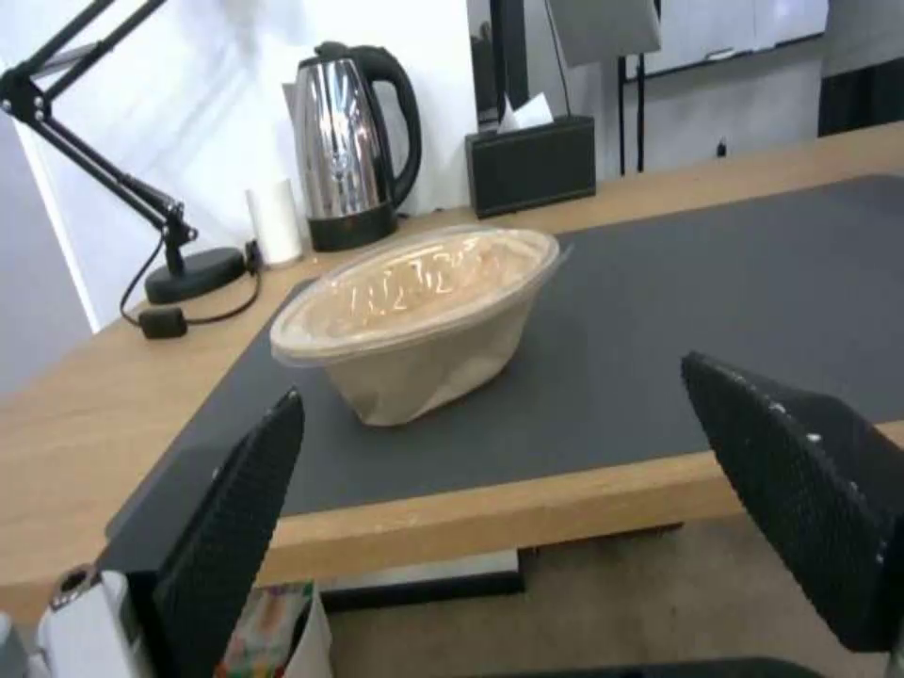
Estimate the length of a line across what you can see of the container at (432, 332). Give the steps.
Real size ≈ 13.1 cm
Opposite edges: (389, 245), (463, 394)
Size in the image = √((463 - 389)² + (394 - 245)²) = 166 px
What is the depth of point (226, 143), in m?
0.856
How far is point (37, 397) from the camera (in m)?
0.485
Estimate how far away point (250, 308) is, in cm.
60.0
